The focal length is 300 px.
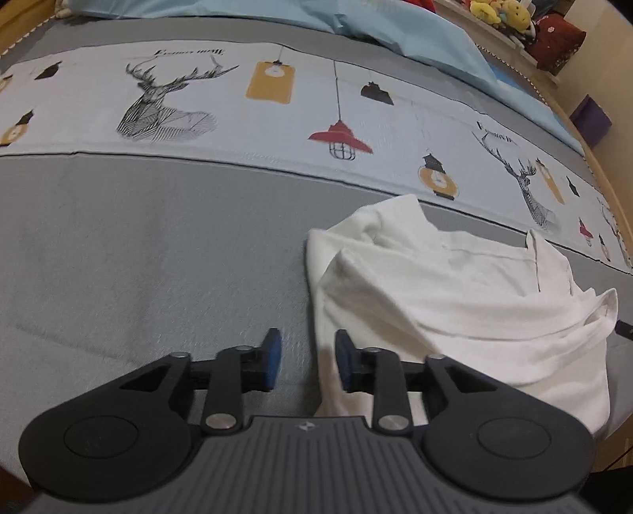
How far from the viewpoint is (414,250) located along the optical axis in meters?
0.24

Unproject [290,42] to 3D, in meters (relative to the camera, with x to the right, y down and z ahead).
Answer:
(-0.037, -0.419, 0.438)

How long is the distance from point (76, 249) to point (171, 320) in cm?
11.6

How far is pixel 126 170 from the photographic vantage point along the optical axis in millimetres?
244

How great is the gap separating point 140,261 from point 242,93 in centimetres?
25.5

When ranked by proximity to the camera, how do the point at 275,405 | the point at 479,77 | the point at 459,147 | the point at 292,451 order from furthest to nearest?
the point at 479,77
the point at 459,147
the point at 275,405
the point at 292,451

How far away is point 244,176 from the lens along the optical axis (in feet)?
0.89

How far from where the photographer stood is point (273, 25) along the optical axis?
1.546 feet

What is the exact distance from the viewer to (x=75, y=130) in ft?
0.82

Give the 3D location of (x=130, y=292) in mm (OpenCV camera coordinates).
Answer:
(-142, 22, 200)

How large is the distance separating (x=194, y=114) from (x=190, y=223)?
15.7 centimetres

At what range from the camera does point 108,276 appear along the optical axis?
200 mm

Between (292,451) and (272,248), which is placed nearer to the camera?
(292,451)

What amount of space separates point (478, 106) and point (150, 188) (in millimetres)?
670

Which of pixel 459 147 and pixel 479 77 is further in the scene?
pixel 479 77

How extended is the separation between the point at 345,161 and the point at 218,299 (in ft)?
0.67

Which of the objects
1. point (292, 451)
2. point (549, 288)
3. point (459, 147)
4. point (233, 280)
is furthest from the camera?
point (459, 147)

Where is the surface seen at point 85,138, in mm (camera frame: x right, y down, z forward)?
(-265, -148, 248)

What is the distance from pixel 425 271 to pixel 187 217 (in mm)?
207

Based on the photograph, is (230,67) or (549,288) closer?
(549,288)

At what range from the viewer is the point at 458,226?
1.033ft

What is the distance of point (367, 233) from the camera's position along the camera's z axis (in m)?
0.23

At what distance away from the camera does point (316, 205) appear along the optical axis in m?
0.28
